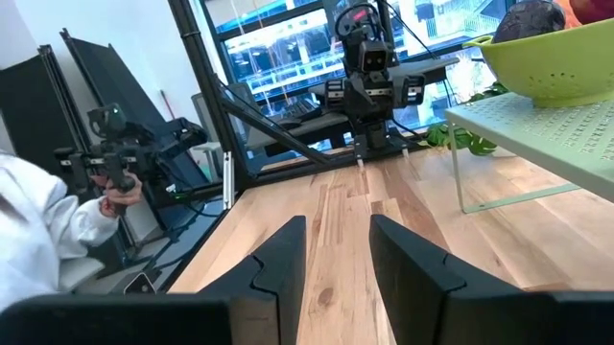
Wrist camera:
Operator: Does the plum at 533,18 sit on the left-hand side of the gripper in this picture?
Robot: no
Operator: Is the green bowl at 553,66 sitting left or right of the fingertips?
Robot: Hmm, right.
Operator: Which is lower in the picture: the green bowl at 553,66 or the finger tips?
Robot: The finger tips are lower in the picture.
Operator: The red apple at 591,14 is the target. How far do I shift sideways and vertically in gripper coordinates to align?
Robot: To line the gripper up with the red apple at 591,14 in its own frame, it should move 21.1 centimetres to the right and 8.8 centimetres up.
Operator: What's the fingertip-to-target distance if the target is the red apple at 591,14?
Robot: The gap is 29.3 centimetres.
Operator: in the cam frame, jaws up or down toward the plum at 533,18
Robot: Shift up, then it points at the plum at 533,18.
